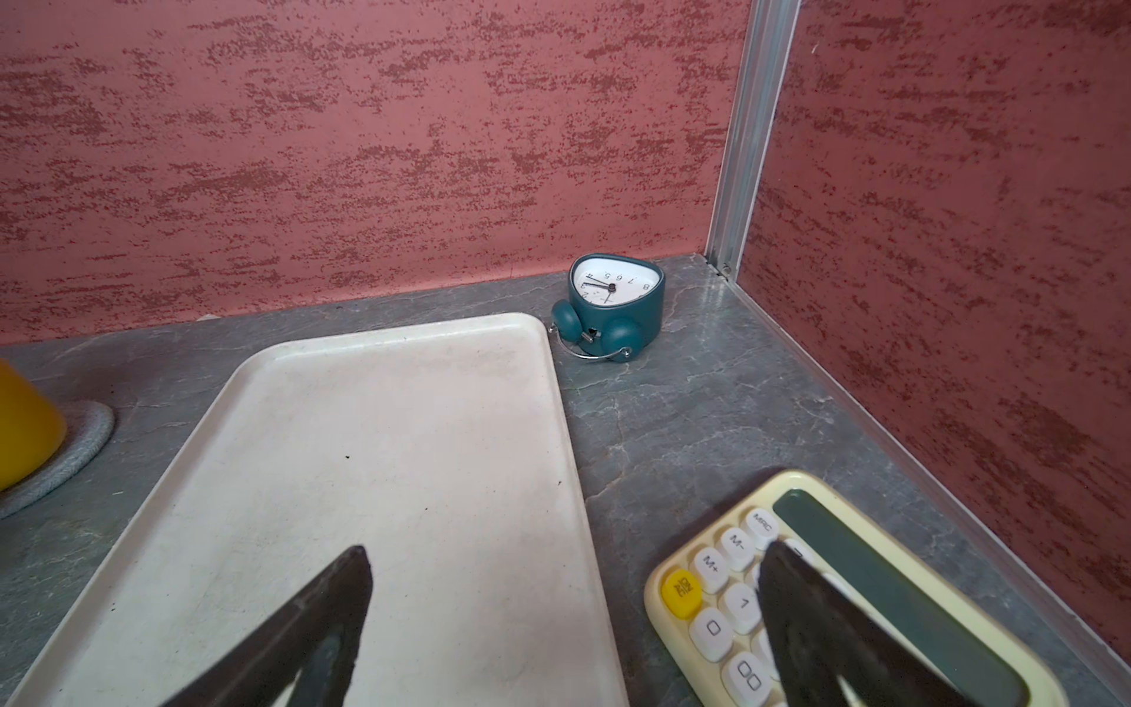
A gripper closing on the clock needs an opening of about 3.6 inches.
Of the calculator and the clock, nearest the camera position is the calculator.
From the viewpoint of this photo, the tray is 11.5 inches away.
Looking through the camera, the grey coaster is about 12.5 inches away.
